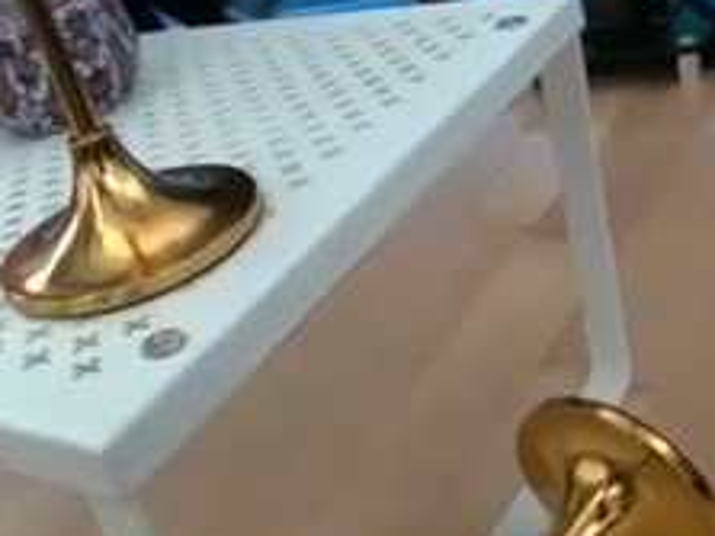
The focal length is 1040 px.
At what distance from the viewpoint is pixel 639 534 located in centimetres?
30.4

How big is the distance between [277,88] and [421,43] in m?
0.048

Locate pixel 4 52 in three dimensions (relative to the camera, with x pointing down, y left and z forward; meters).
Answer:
(-0.072, 0.118, 0.338)

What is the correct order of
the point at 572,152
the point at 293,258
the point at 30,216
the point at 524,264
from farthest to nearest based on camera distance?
1. the point at 524,264
2. the point at 572,152
3. the point at 30,216
4. the point at 293,258

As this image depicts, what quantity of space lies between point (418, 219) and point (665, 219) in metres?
0.131

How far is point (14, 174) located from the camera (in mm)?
331

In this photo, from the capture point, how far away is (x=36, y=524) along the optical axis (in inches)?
16.66

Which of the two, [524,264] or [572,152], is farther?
[524,264]

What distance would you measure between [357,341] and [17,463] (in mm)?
292

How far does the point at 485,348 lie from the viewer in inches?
18.11

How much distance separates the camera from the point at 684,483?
0.948ft

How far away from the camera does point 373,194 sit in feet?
0.822

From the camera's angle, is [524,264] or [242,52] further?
[524,264]

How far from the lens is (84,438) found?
189 millimetres

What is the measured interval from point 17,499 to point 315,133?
0.246 m

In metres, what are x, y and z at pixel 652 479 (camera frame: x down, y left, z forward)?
(0.059, -0.081, 0.294)

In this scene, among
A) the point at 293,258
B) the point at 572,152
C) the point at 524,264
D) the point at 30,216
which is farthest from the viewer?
the point at 524,264

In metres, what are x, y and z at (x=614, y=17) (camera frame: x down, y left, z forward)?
(-0.157, -0.159, 0.673)

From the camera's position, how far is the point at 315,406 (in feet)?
1.477

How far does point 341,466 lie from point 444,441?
0.042 metres

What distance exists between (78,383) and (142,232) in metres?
0.045

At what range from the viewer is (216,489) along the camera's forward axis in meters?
0.417
